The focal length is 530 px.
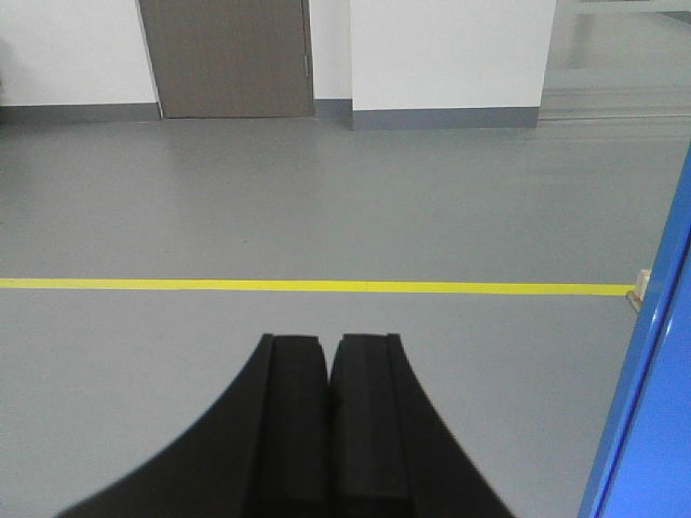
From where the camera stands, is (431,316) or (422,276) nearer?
(431,316)

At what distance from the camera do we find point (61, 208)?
2.23m

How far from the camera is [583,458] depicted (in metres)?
1.09

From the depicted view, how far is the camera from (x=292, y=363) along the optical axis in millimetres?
109

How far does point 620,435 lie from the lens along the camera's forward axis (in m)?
0.61

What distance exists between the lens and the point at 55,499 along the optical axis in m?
1.07

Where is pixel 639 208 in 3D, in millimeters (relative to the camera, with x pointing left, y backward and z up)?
(-1119, -1963, 100)

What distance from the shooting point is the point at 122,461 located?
1140 mm

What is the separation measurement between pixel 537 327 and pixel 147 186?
5.695 ft

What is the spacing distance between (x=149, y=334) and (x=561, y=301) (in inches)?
45.86

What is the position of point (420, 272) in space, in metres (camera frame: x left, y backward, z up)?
(-0.277, -1.690, -0.116)

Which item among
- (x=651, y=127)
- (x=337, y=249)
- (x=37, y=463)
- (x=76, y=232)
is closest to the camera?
(x=37, y=463)

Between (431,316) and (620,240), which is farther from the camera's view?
(620,240)

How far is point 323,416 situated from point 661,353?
1.905ft

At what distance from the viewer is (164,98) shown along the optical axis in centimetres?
315.4

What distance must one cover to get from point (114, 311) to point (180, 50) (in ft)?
6.24

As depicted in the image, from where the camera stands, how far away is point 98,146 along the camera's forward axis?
287.1 centimetres

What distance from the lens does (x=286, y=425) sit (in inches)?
3.57

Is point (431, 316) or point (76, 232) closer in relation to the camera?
point (431, 316)

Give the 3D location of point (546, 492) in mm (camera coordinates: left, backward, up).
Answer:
(-408, -1028, -491)

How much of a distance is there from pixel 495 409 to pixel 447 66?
75.85 inches

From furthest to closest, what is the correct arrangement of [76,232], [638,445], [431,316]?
[76,232]
[431,316]
[638,445]

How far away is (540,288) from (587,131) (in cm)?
142.0
